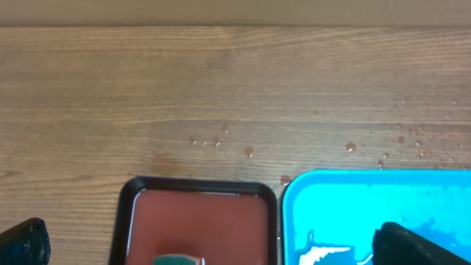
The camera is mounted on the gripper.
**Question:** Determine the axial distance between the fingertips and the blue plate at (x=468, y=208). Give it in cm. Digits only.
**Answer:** 24.0

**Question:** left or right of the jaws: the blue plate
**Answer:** right

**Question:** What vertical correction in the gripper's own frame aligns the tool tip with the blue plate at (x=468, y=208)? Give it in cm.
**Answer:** down 20.1

